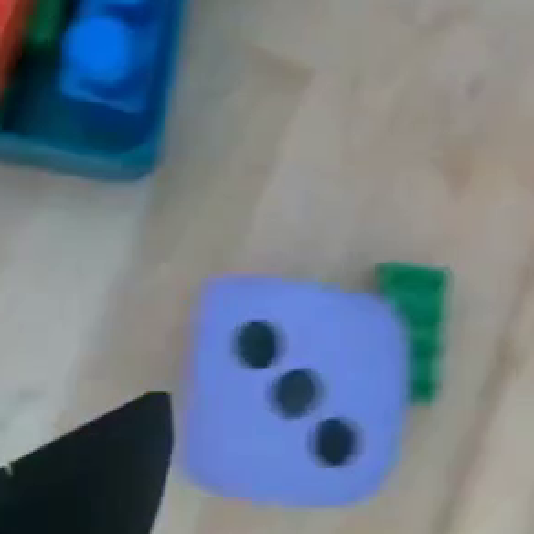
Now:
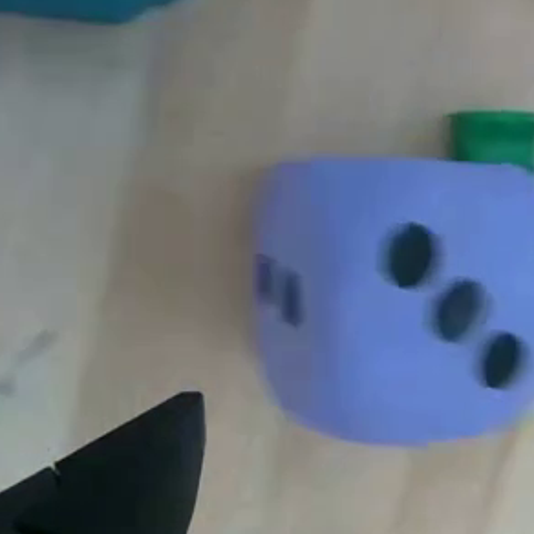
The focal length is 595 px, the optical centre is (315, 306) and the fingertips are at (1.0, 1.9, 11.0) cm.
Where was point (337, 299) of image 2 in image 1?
[197, 369]
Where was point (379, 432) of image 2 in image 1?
[235, 488]
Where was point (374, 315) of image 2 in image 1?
[226, 388]
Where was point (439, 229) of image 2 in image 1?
[286, 327]
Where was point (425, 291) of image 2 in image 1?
[268, 374]
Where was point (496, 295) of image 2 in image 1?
[330, 384]
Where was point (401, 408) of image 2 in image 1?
[244, 468]
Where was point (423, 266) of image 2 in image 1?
[270, 355]
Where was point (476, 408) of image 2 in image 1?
[314, 481]
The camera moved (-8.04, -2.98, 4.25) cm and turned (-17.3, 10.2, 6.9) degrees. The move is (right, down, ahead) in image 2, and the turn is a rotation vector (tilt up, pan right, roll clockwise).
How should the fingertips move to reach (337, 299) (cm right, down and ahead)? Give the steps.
Same point in image 1: (197, 369)
Lens distortion: small
With the camera's turn undone = (197, 369) rotated by (17.3, -10.2, -6.9) degrees = (77, 208)
Parallax in x = 77 - 337 = -260 px
Pixels from centre = 77 - 315 = -238 px
Depth = (focal length · move right - pixels from centre · move ahead) / parallax = (595 · (-8.04) - (-238) · 4.25) / (-260) = (-4783.8 - (-1011.5)) / (-260) = -3772.3 / (-260) = 14.5 cm
Right of the camera = (x - centre x) · depth / focal length = (337 - 315) · 14.5 / 595 = 0.5 cm
Down from the camera = (y - centre y) · depth / focal length = (299 - 306) · 14.5 / 595 = -0.2 cm
From the fingertips = (right, down, depth) - fingertips = (0.5, -0.2, 14.5) - (1.0, 1.9, 11.0) = (-0.5, -2.1, 3.5) cm
Would closing now pinch that exact spot? no
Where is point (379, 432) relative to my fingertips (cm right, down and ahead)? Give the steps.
Same point in image 1: (235, 488)
Lens distortion: small
With the camera's turn undone = (235, 488) rotated by (17.3, -10.2, -6.9) degrees = (141, 321)
Parallax in x = 141 - 379 = -238 px
Pixels from centre = 141 - 315 = -174 px
Depth = (focal length · move right - pixels from centre · move ahead) / parallax = (595 · (-8.04) - (-174) · 4.25) / (-238) = (-4783.8 - (-739.5)) / (-238) = -4044.3 / (-238) = 17.0 cm
Right of the camera = (x - centre x) · depth / focal length = (379 - 315) · 17.0 / 595 = 1.8 cm
Down from the camera = (y - centre y) · depth / focal length = (432 - 306) · 17.0 / 595 = 3.6 cm
From the fingertips = (right, down, depth) - fingertips = (1.8, 3.6, 17.0) - (1.0, 1.9, 11.0) = (0.8, 1.7, 6.0) cm
Would closing now pinch that exact spot? no
